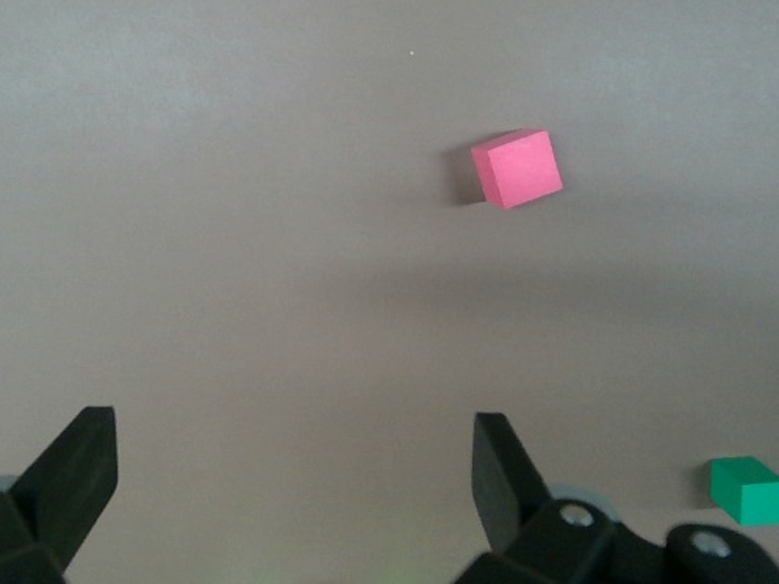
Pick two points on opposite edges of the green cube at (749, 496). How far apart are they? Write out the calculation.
True size: about 7.2 cm
Edge pixels: (749, 457), (749, 525)
Size in the image = 525 - 457 = 68 px
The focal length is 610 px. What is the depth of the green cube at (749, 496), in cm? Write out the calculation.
Depth = focal length * true size / size in the image = 610 * 7.2 / 68 = 64.6 cm
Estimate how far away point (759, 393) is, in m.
0.682
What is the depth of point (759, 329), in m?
0.670
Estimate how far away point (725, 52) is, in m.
0.620
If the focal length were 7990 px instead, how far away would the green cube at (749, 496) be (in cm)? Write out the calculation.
Depth = focal length * true size / size in the image = 7990 * 7.2 / 68 = 846.0 cm
